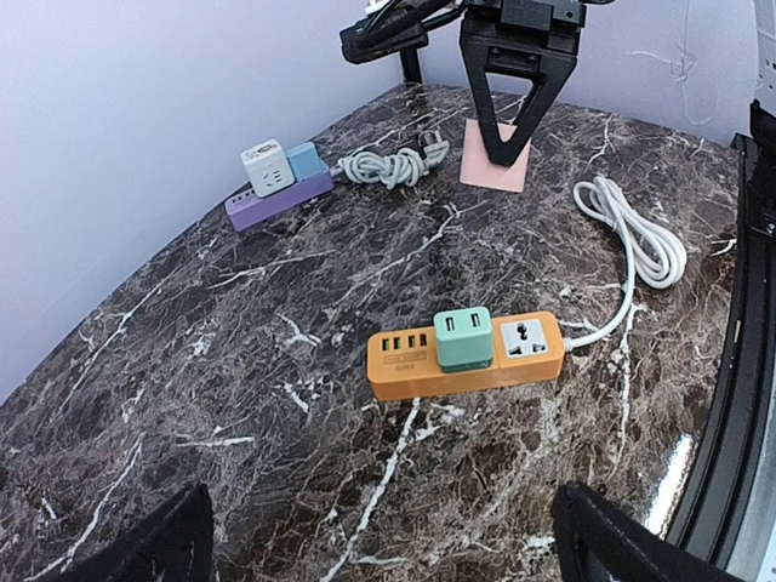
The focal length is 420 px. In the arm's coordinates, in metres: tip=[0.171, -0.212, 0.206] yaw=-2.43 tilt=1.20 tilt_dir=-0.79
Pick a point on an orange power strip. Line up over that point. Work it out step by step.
Orange power strip: at (403, 366)
Spot straight below the gripper: (440, 577)
Error right in the image ≈ -0.015 m
Error up in the image ≈ 0.158 m
Image right, in the arm's axes = (cos(yaw), sin(yaw)) = (cos(-2.43), sin(-2.43)) = (-0.757, -0.653)
Image up, in the arm's axes = (-sin(yaw), cos(yaw)) = (0.653, -0.757)
Move = error right × image right + error up × image up = -0.015 × (-0.757, -0.653) + 0.158 × (0.653, -0.757) = (0.115, -0.110) m
New position = tip + move = (0.171, -0.212) + (0.115, -0.110) = (0.286, -0.322) m
Length of the move = √(0.115² + (-0.110)²) = 0.159 m
Lined up already (within 0.02 m)? 0.159 ≥ 0.02, so no
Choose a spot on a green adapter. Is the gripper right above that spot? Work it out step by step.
Green adapter: at (462, 330)
Spot straight below the gripper: (440, 577)
Error right in the image ≈ 0.032 m
Error up in the image ≈ 0.152 m
Image right, in the arm's axes = (cos(yaw), sin(yaw)) = (cos(-2.43), sin(-2.43)) = (-0.757, -0.653)
Image up, in the arm's axes = (-sin(yaw), cos(yaw)) = (0.653, -0.757)
Move = error right × image right + error up × image up = 0.032 × (-0.757, -0.653) + 0.152 × (0.653, -0.757) = (0.075, -0.136) m
New position = tip + move = (0.171, -0.212) + (0.075, -0.136) = (0.246, -0.348) m
Length of the move = √(0.075² + (-0.136)²) = 0.155 m
Lined up (within 0.02 m)? 0.155 ≥ 0.02, so no
